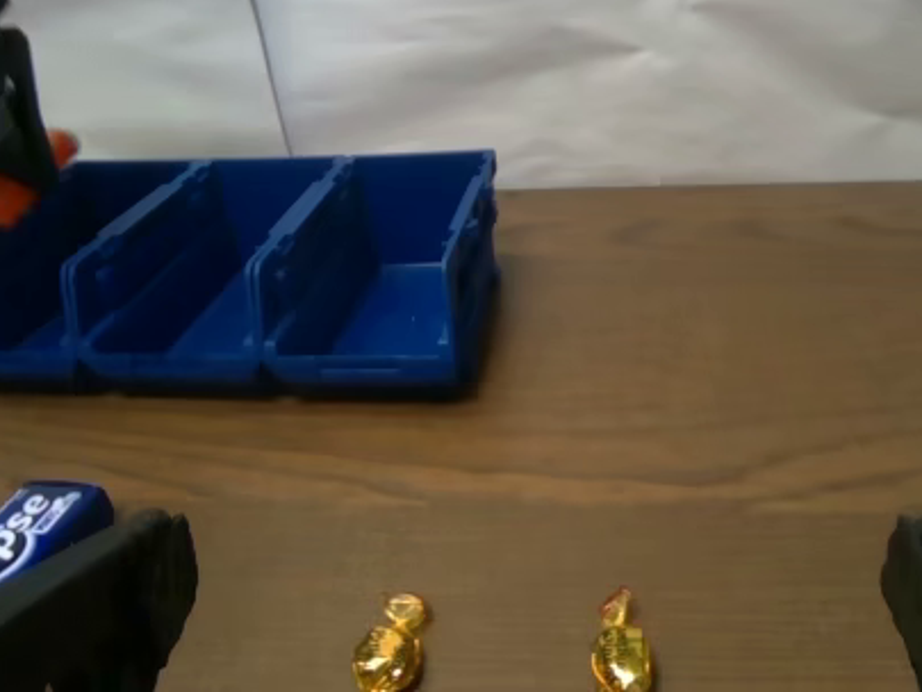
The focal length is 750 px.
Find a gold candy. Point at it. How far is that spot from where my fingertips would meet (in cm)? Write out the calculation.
Where the fingertips would meet: at (549, 518), depth ≈ 9.9 cm
Gold candy: at (385, 654), depth ≈ 25.5 cm
Ahead = object depth - fingertip depth = 25.5 - 9.9 = 15.6 cm
Right of the fingertips ≈ -5.6 cm
Down from the fingertips ≈ 9.5 cm
Total distance = √(ahead² + right² + down²) = √(15.6² + (-5.6)² + 9.5²) = 19.1 cm
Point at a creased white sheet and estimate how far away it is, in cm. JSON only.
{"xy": [695, 28], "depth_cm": 52.7}
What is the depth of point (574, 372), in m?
0.399
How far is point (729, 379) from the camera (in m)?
0.386
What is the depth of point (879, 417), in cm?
35.5
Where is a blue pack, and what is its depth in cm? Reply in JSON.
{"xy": [53, 513], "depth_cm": 30.0}
